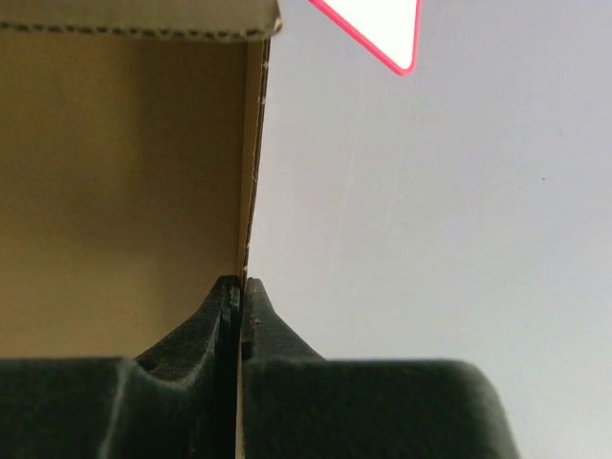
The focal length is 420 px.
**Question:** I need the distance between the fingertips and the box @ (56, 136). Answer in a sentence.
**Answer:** From the end effector fingertips to the box it is 8.6 centimeters.

